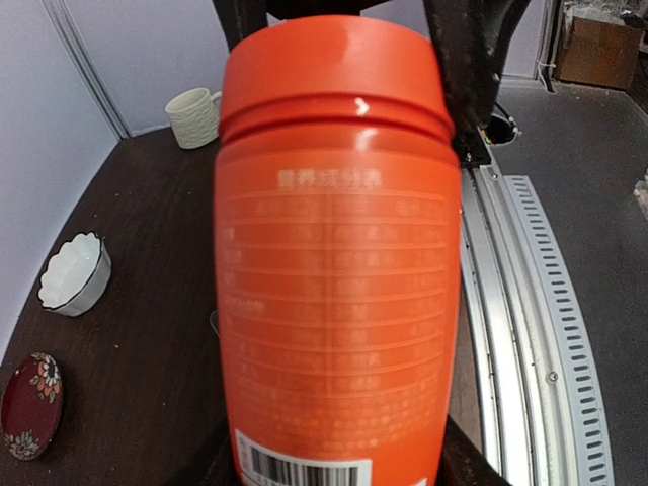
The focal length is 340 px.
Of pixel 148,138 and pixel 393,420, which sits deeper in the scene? Pixel 148,138
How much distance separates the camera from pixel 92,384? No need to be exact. Approximately 0.33 meters
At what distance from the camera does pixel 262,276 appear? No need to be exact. Approximately 0.05 meters
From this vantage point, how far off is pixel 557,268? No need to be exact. Approximately 0.33 meters
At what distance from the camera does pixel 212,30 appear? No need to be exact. Approximately 0.57 meters
